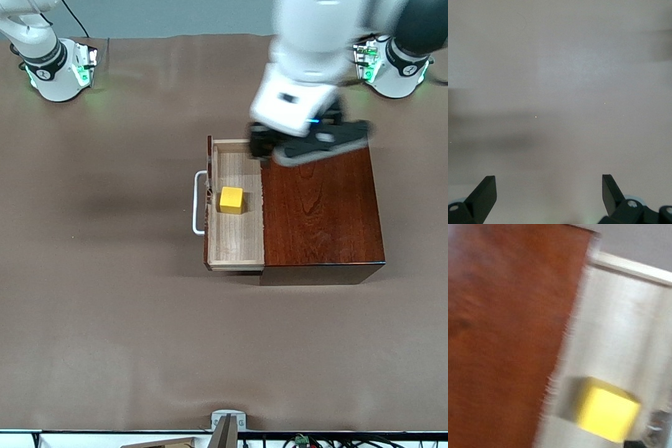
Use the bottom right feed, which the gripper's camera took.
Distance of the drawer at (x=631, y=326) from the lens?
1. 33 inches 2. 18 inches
2. 18 inches
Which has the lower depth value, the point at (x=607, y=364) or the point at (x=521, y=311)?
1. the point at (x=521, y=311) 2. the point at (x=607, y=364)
1. the point at (x=521, y=311)
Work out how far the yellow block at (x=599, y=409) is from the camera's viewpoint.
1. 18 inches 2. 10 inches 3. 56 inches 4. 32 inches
1. 18 inches
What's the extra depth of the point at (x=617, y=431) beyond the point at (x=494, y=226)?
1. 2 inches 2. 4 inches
2. 4 inches
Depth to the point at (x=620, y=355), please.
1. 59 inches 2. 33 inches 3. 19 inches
3. 19 inches
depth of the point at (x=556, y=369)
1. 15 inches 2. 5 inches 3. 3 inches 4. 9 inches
1. 15 inches
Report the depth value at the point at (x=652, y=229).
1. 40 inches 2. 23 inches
2. 23 inches
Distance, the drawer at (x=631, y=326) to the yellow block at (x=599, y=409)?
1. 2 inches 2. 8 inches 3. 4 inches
3. 4 inches
